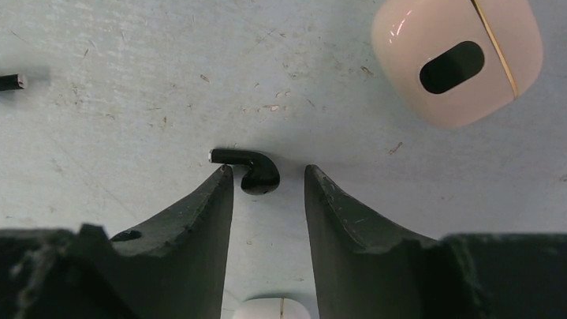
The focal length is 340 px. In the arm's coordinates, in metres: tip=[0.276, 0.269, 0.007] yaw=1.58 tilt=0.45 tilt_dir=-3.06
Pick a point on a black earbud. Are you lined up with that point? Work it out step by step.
Black earbud: at (259, 182)
Where the gripper would land: (266, 170)
Error right in the picture ≈ -0.003 m
Error up in the picture ≈ -0.004 m
Picture right, in the arm's axes = (cos(yaw), sin(yaw)) = (cos(1.58), sin(1.58)) = (-0.009, 1.000)
Picture up, in the arm's axes = (-sin(yaw), cos(yaw)) = (-1.000, -0.009)
Move = error right × picture right + error up × picture up = -0.003 × (-0.009, 1.000) + (-0.004) × (-1.000, -0.009) = (0.004, -0.003) m
Target = tip + move = (0.276, 0.269) + (0.004, -0.003) = (0.280, 0.266) m
Length of the move = √(0.004² + (-0.003)²) = 0.005 m
Lined up (within 0.02 m)? 0.005 < 0.02, so yes
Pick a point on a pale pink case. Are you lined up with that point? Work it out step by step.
Pale pink case: at (456, 40)
Where the gripper would land: (266, 170)
Error right in the picture ≈ 0.059 m
Error up in the picture ≈ 0.060 m
Picture right, in the arm's axes = (cos(yaw), sin(yaw)) = (cos(1.58), sin(1.58)) = (-0.009, 1.000)
Picture up, in the arm's axes = (-sin(yaw), cos(yaw)) = (-1.000, -0.009)
Move = error right × picture right + error up × picture up = 0.059 × (-0.009, 1.000) + 0.060 × (-1.000, -0.009) = (-0.061, 0.058) m
Target = tip + move = (0.276, 0.269) + (-0.061, 0.058) = (0.215, 0.327) m
Length of the move = √((-0.061)² + 0.058²) = 0.084 m
Lined up (within 0.02 m)? 0.084 ≥ 0.02, so no
